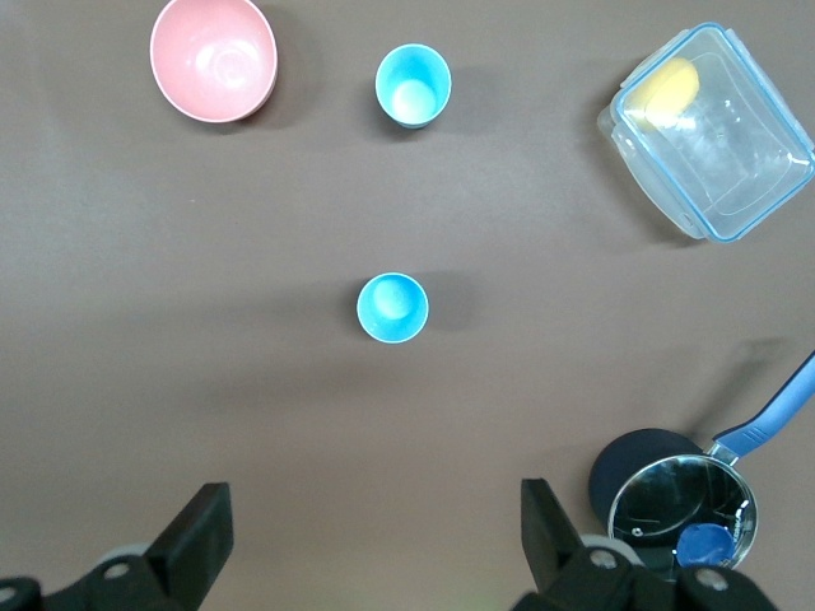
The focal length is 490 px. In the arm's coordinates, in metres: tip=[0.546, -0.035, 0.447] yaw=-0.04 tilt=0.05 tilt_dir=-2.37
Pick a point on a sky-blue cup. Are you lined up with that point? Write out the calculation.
Sky-blue cup: at (391, 304)
Where the gripper would land: (411, 301)
Error right in the image ≈ -0.025 m
Error up in the image ≈ -0.005 m
Image right, in the arm's axes = (cos(yaw), sin(yaw)) = (cos(-0.04), sin(-0.04)) = (0.999, -0.040)
Image up, in the arm's axes = (-sin(yaw), cos(yaw)) = (0.040, 0.999)
Move = error right × image right + error up × image up = -0.025 × (0.999, -0.040) + (-0.005) × (0.040, 0.999) = (-0.025, -0.004) m
Target = tip + move = (0.546, -0.035) + (-0.025, -0.004) = (0.521, -0.039) m
Length of the move = √((-0.025)² + (-0.004)²) = 0.025 m
Lined up (within 0.02 m)? 0.025 ≥ 0.02, so no
